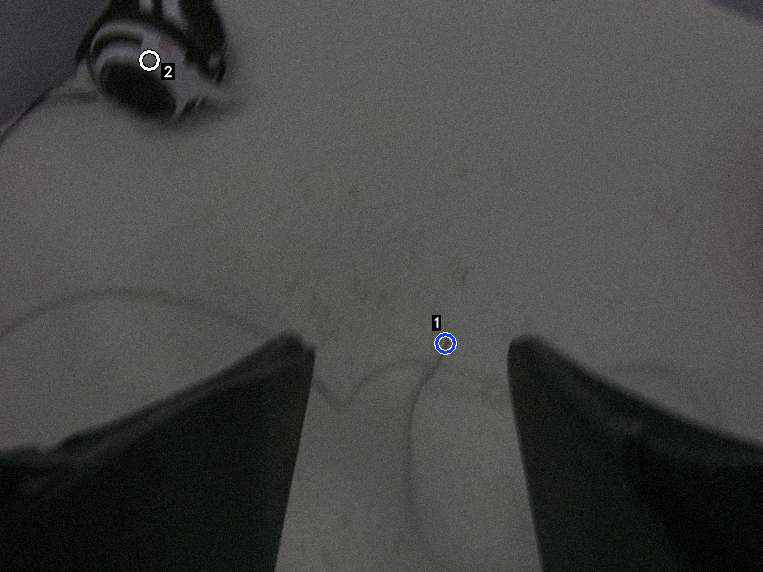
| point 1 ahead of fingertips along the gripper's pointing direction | 12.2 centimeters |
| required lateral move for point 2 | left |
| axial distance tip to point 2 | 35.6 centimeters |
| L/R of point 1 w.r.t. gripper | right |
